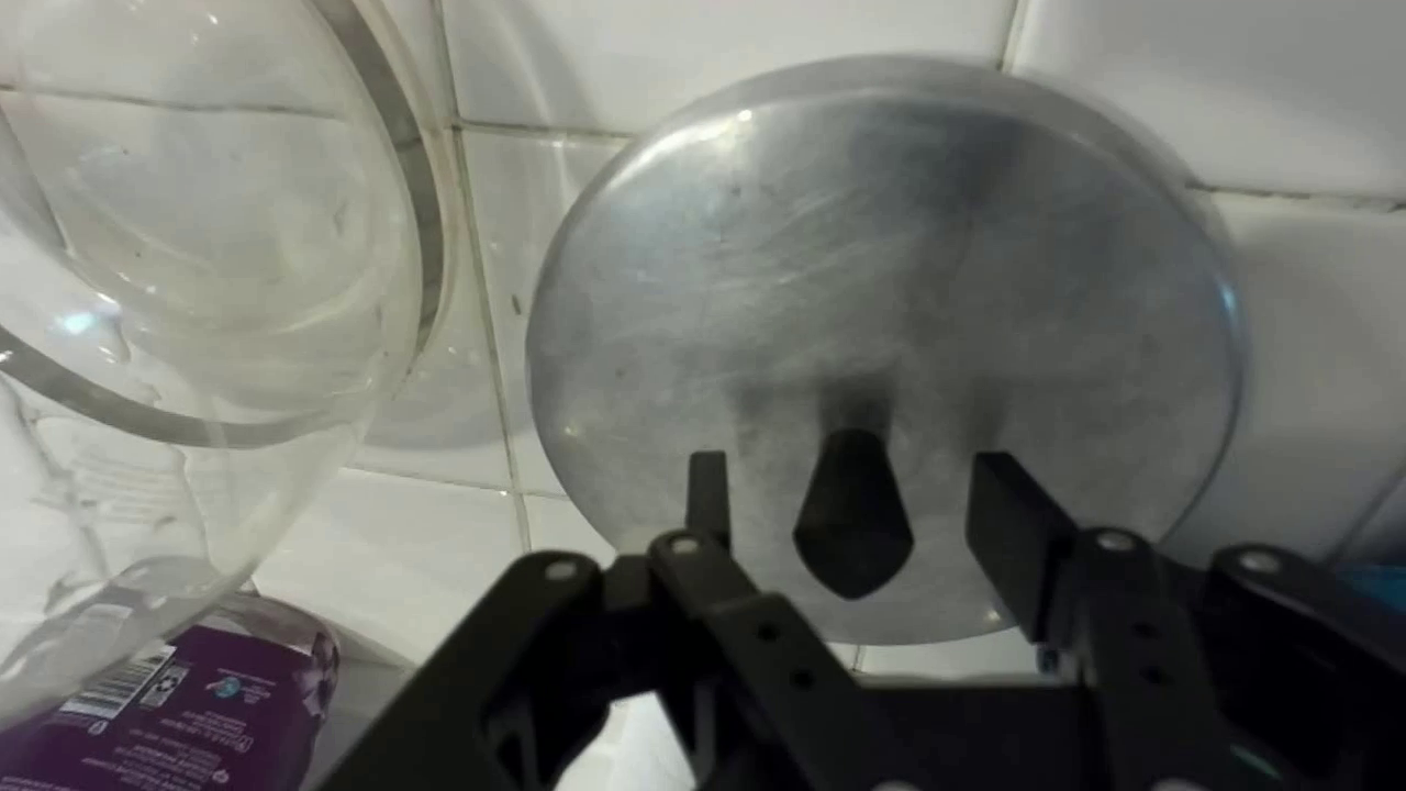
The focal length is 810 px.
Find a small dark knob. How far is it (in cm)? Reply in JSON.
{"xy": [851, 536], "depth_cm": 15.4}
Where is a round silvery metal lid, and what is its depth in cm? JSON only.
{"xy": [891, 248], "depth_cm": 15.3}
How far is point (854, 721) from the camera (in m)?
0.08
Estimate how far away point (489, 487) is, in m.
0.24
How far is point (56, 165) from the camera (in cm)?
19.2
